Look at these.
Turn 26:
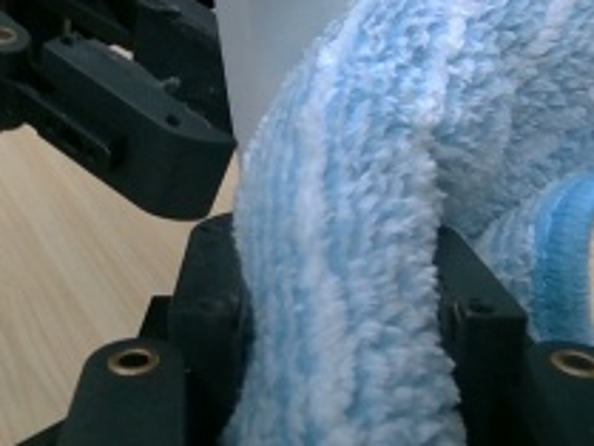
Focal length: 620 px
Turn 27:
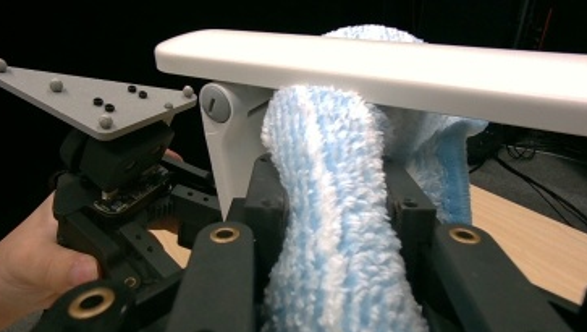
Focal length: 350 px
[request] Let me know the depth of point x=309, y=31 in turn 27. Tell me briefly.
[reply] It's about 144.4 centimeters away.
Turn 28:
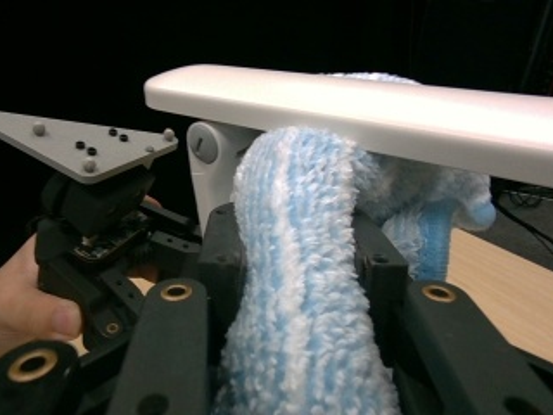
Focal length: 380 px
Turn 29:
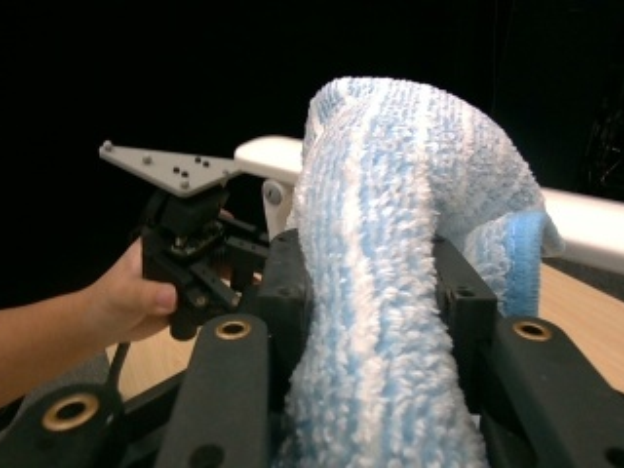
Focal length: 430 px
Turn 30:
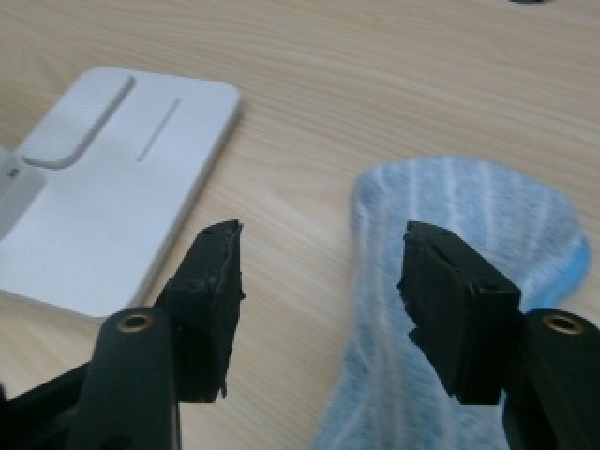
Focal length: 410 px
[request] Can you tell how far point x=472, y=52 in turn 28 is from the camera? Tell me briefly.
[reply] I'd estimate 149.9 centimeters.
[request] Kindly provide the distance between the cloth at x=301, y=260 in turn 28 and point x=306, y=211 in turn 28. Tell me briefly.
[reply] Best guess: 1.1 centimeters.
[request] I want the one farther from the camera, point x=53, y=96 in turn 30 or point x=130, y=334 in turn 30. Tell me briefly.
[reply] I'd go with point x=53, y=96 in turn 30.
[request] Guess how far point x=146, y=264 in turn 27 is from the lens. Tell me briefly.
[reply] Depth: 17.9 centimeters.
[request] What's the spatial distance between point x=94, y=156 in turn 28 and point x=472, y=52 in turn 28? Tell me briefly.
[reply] Straight line: 166.9 centimeters.
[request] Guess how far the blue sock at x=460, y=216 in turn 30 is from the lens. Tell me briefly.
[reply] 15.0 centimeters.
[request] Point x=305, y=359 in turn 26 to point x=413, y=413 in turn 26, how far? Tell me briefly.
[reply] They're about 1.3 centimeters apart.
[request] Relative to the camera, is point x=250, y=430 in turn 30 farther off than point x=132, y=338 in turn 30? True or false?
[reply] True
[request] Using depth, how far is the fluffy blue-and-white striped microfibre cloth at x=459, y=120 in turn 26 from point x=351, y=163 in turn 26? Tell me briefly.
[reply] Roughly 1.6 centimeters.
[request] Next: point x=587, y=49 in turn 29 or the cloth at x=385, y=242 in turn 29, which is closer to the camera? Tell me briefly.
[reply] The cloth at x=385, y=242 in turn 29, I think.
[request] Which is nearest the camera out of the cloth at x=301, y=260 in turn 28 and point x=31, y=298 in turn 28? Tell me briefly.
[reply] the cloth at x=301, y=260 in turn 28
